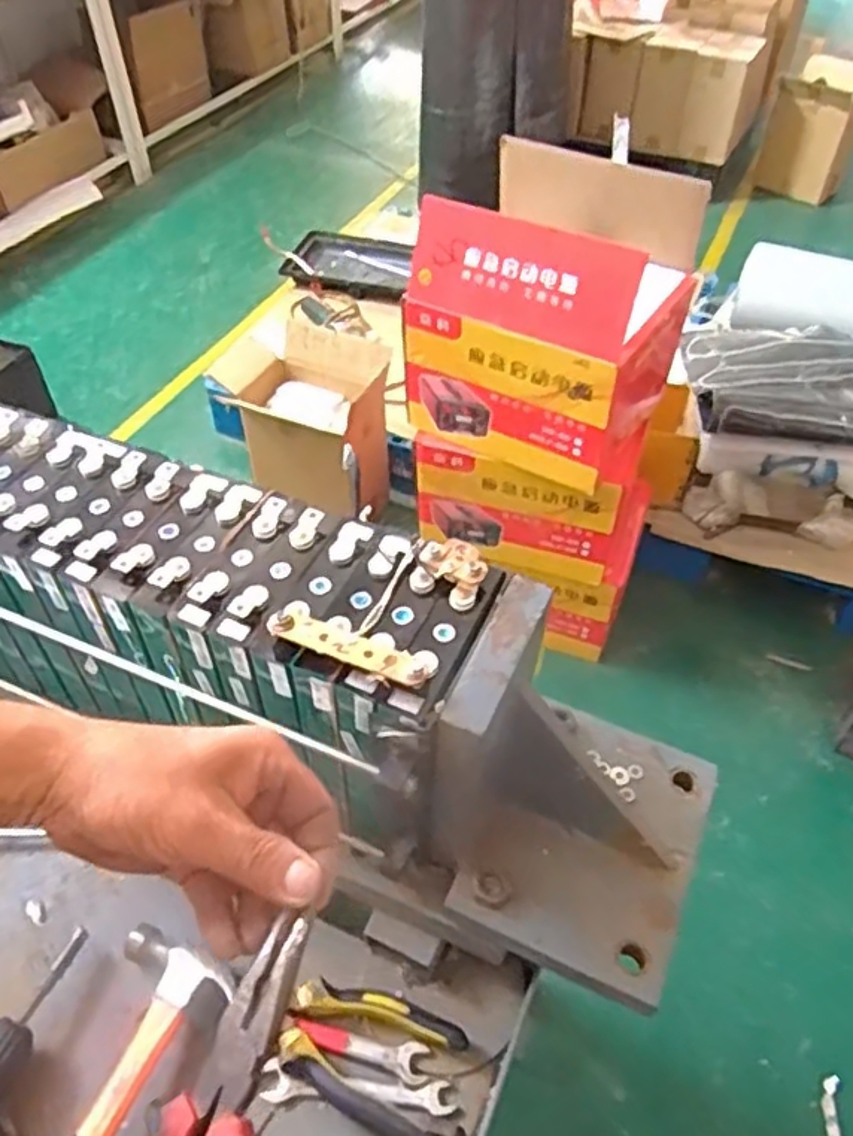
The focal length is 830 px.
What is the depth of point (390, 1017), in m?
0.637
